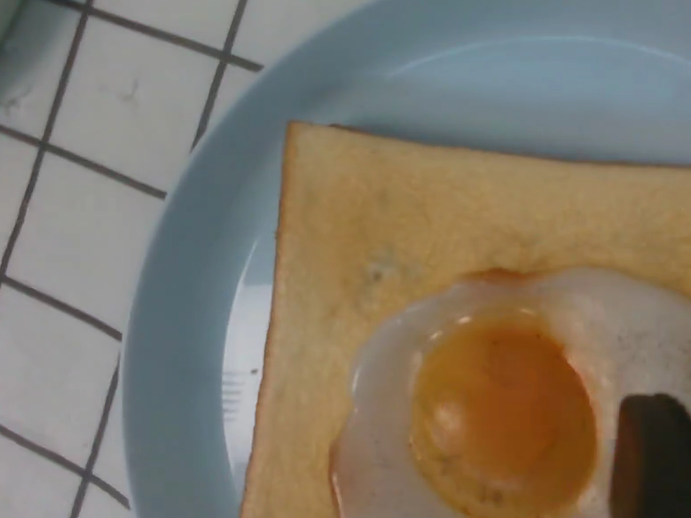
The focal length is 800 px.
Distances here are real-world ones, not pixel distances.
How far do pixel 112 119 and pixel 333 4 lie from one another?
7.4 centimetres

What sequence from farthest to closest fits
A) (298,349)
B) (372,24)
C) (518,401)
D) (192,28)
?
1. (192,28)
2. (372,24)
3. (298,349)
4. (518,401)

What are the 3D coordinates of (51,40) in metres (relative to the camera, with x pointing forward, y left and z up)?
(0.250, 0.087, 0.065)

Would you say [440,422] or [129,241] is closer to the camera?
[440,422]

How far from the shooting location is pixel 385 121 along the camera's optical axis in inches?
7.97

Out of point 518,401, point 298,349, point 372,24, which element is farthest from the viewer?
point 372,24

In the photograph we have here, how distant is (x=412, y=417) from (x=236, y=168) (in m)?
0.090

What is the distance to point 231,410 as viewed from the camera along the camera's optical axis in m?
0.215

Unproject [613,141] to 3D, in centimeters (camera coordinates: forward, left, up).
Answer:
(18.0, -6.2, 2.7)

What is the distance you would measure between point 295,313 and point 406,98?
0.065 metres

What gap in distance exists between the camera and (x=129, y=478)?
0.206 meters

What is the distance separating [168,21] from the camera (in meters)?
0.234

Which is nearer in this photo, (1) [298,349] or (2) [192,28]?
(1) [298,349]

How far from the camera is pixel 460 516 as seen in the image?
0.492 feet

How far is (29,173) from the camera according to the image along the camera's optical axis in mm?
251

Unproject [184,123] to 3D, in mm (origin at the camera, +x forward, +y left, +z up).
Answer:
(230, 44, 38)

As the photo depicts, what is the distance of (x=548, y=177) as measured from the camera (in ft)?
0.531

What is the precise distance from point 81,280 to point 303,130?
96mm

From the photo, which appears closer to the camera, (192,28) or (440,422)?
(440,422)

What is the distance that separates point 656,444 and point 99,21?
206 millimetres

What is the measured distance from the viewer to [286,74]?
0.201 m

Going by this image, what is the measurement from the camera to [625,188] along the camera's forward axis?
0.157 meters

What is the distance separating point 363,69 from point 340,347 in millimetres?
74
